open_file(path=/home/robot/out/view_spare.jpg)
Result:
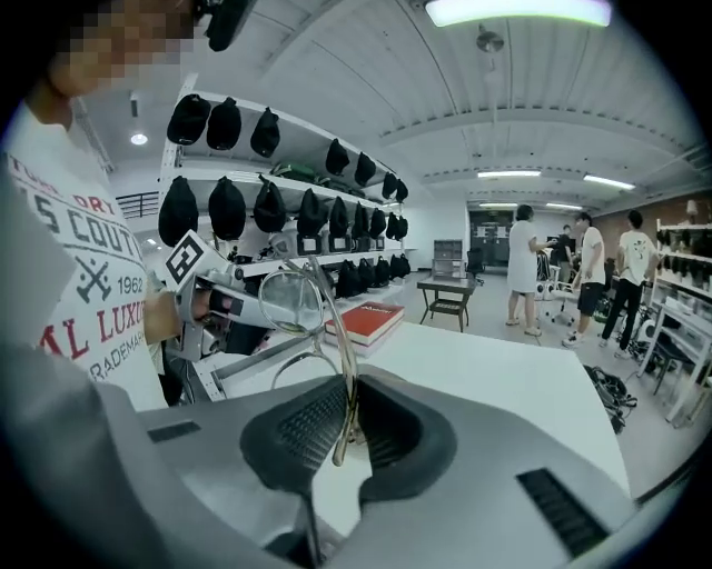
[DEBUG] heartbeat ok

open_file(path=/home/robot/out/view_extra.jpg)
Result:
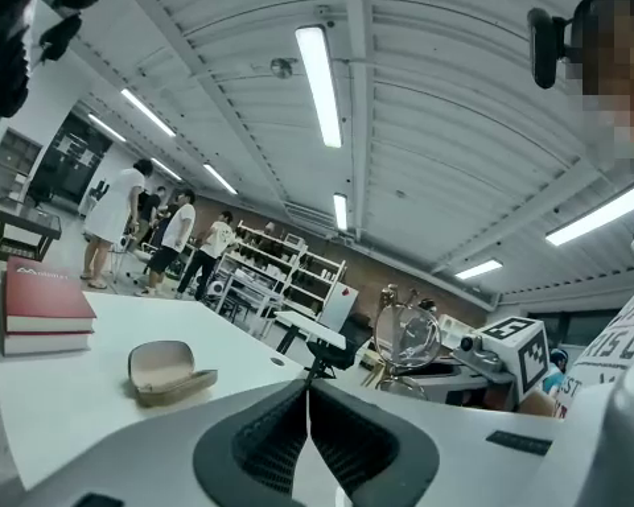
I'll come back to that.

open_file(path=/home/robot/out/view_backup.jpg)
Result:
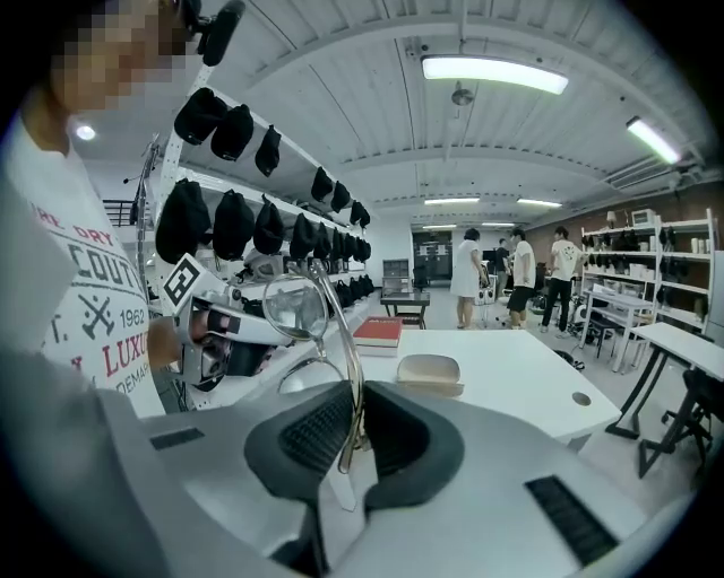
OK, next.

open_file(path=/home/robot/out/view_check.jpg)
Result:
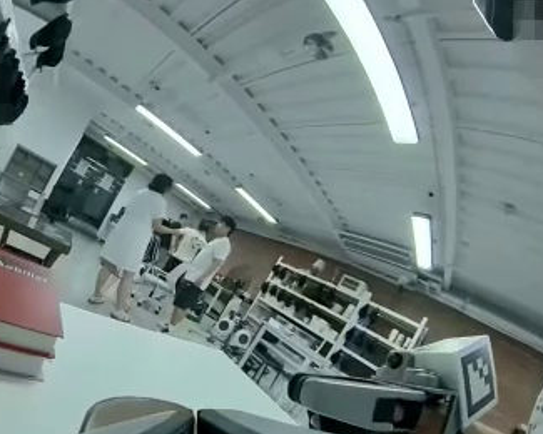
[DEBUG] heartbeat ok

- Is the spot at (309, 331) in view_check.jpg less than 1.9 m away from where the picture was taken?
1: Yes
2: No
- 2
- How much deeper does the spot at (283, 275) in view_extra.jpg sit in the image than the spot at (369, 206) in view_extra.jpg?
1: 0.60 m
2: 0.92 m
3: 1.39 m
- 2
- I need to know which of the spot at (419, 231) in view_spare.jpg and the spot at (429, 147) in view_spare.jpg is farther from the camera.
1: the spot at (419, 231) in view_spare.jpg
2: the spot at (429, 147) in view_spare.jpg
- 1
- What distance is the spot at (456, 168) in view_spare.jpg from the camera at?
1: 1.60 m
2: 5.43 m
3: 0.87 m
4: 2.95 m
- 4
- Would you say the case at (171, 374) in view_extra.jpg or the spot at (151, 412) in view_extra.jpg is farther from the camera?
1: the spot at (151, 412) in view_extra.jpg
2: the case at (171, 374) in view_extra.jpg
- 2
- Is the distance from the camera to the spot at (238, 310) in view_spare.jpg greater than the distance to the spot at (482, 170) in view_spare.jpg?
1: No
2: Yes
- 1
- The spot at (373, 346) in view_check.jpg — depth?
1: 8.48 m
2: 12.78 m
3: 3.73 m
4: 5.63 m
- 3
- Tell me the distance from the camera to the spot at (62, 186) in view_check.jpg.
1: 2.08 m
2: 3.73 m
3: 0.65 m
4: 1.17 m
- 2
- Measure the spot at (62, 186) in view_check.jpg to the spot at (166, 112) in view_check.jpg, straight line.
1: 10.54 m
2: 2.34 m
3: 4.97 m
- 2
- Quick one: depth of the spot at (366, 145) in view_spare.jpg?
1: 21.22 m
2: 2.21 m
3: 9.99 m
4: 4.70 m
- 2
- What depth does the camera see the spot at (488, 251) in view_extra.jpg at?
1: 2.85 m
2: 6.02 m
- 1
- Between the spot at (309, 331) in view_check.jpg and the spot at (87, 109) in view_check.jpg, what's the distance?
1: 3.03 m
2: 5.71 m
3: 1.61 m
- 2
